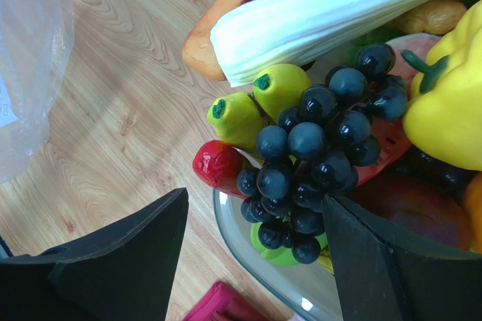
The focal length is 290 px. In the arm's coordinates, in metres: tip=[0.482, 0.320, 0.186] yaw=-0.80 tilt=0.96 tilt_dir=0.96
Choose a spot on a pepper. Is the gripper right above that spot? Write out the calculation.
Pepper: pixel (475, 120)
Spot straight below the gripper: (255, 194)
Offset right in the picture ≈ 0.103 m
Offset up in the picture ≈ 0.033 m
Picture right, in the arm's axes = (cos(yaw), sin(yaw)) = (cos(-0.80), sin(-0.80)) = (0.697, -0.717)
Picture up, in the arm's axes = (-sin(yaw), cos(yaw)) = (0.717, 0.697)
Move = offset right × picture right + offset up × picture up = 0.103 × (0.697, -0.717) + 0.033 × (0.717, 0.697) = (0.095, -0.051) m
New position = tip + move = (0.482, 0.320) + (0.095, -0.051) = (0.577, 0.269) m
Length of the move = √(0.095² + (-0.051)²) = 0.108 m
Lined up (within 0.02 m)? 0.108 ≥ 0.02, so no
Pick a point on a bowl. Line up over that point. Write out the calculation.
Bowl: pixel (301, 284)
Spot straight below the gripper: (255, 194)
Offset right in the picture ≈ 0.012 m
Offset up in the picture ≈ -0.077 m
Picture right, in the arm's axes = (cos(yaw), sin(yaw)) = (cos(-0.80), sin(-0.80)) = (0.697, -0.717)
Picture up, in the arm's axes = (-sin(yaw), cos(yaw)) = (0.717, 0.697)
Move = offset right × picture right + offset up × picture up = 0.012 × (0.697, -0.717) + (-0.077) × (0.717, 0.697) = (-0.047, -0.062) m
New position = tip + move = (0.482, 0.320) + (-0.047, -0.062) = (0.435, 0.258) m
Length of the move = √((-0.047)² + (-0.062)²) = 0.078 m
Lined up already (within 0.02 m)? 0.078 ≥ 0.02, so no
